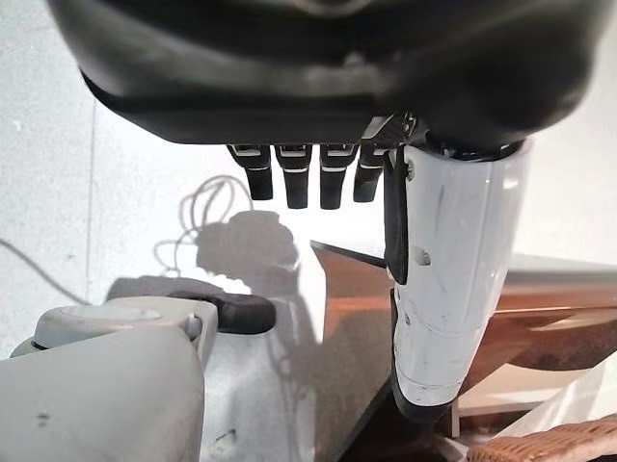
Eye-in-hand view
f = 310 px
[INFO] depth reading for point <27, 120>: 19 inches
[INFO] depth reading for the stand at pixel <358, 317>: 22 inches
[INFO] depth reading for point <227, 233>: 21 inches
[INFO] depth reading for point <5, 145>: 19 inches
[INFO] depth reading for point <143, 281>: 19 inches
